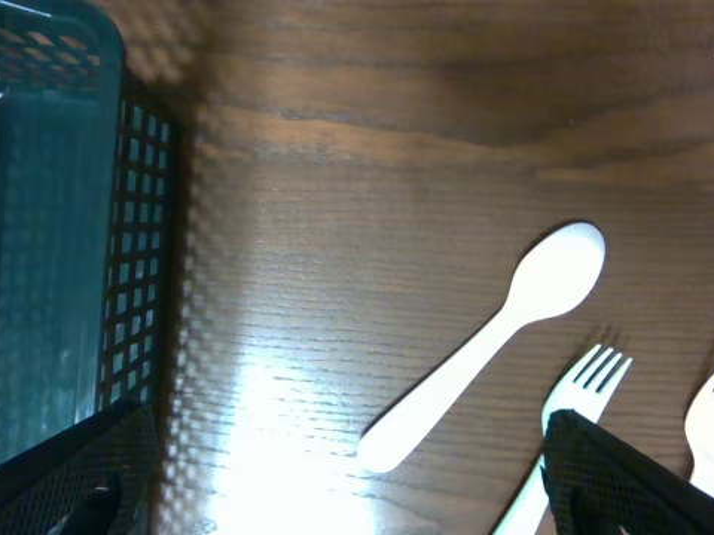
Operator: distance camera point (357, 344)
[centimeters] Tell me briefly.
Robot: Depth: 24 centimeters.
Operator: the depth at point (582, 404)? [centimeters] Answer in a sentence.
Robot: I'd estimate 23 centimeters.
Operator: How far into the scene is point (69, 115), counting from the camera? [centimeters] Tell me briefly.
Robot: Around 23 centimeters.
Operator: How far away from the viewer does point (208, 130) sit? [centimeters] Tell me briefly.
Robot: 24 centimeters.
